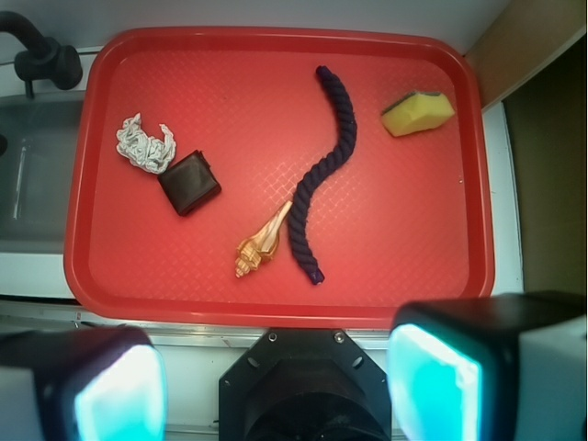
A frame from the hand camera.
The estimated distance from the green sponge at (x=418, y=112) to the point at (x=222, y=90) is 0.199 metres.
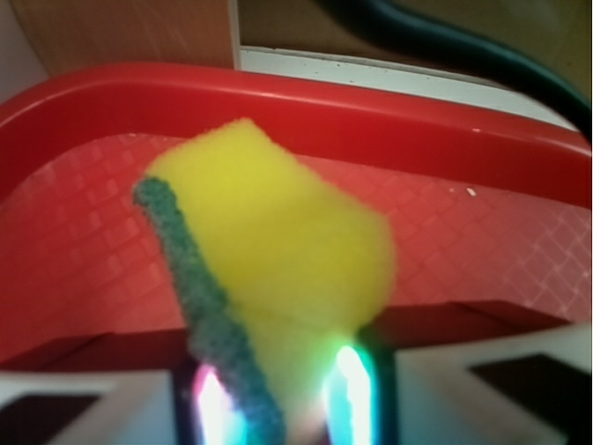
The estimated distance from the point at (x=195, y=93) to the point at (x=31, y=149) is 0.055 metres.
